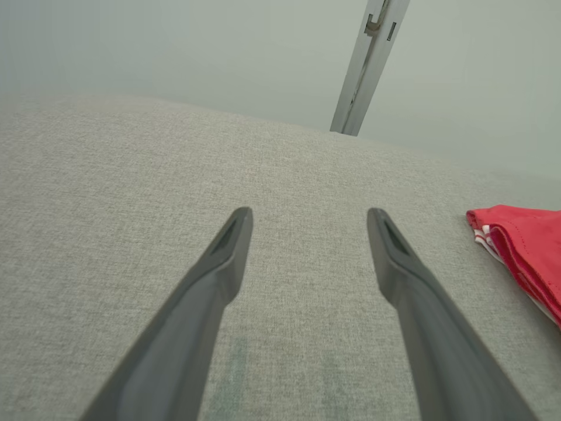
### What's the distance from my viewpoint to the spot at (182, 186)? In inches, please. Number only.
9.4

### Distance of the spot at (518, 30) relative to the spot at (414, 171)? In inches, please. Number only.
21.3

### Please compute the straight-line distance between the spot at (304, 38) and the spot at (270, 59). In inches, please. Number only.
3.3

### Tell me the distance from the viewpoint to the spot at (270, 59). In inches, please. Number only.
23.3

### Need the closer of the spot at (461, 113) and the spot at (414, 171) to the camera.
spot at (414, 171)

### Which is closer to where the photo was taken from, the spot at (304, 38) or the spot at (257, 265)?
spot at (257, 265)

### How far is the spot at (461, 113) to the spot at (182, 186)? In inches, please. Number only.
28.6

